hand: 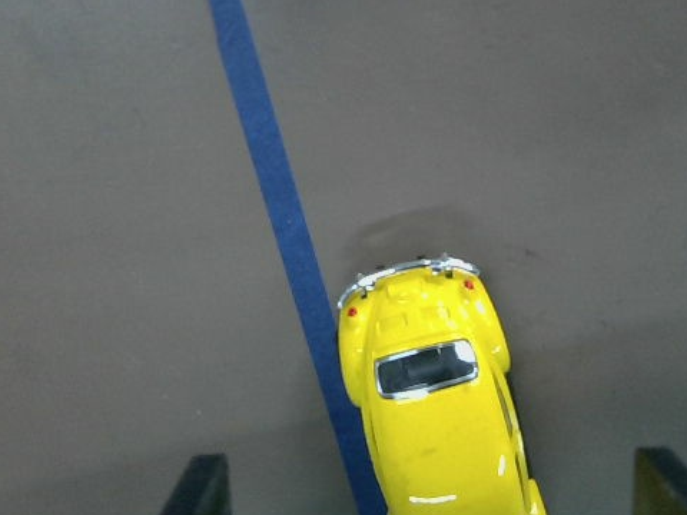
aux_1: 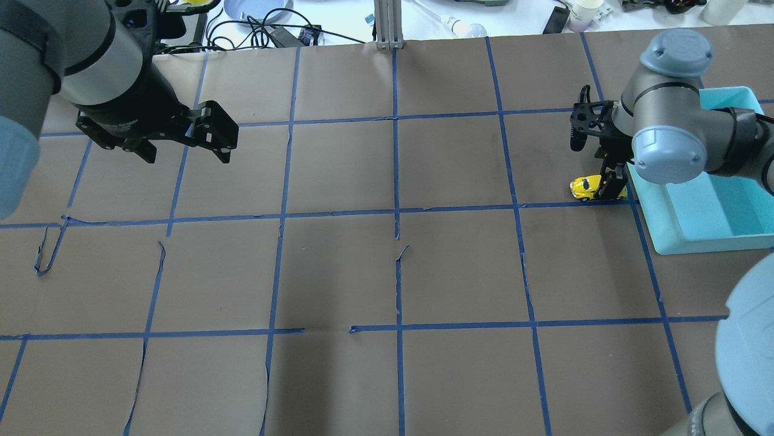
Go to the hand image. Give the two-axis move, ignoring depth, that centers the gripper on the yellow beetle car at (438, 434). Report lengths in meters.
0.003 to the right and 0.006 up
